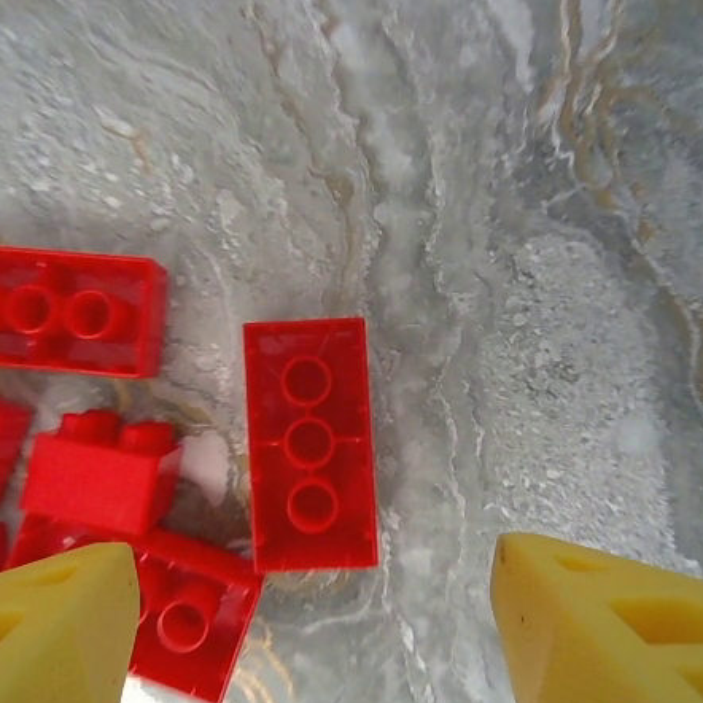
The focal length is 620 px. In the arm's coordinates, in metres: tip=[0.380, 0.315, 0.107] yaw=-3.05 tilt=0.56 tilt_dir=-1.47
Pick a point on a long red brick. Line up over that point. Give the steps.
Long red brick: at (309, 442)
Going straight down, the gripper lands at: (314, 499)
Offset right in the image ~ -0.001 m
Offset up in the image ~ 0.014 m
Image right, in the arm's axes = (cos(yaw), sin(yaw)) = (cos(-3.05), sin(-3.05)) = (-0.996, -0.091)
Image up, in the arm's axes = (-sin(yaw), cos(yaw)) = (0.091, -0.996)
Move = offset right * image right + offset up * image up = -0.001 * (-0.996, -0.091) + 0.014 * (0.091, -0.996) = (0.002, -0.014) m
Target = tip + move = (0.380, 0.315) + (0.002, -0.014) = (0.382, 0.301) m
Length of the move = sqrt(0.002**2 + (-0.014)**2) = 0.014 m
Lined up already (within 0.02 m)? 0.014 < 0.02, so yes
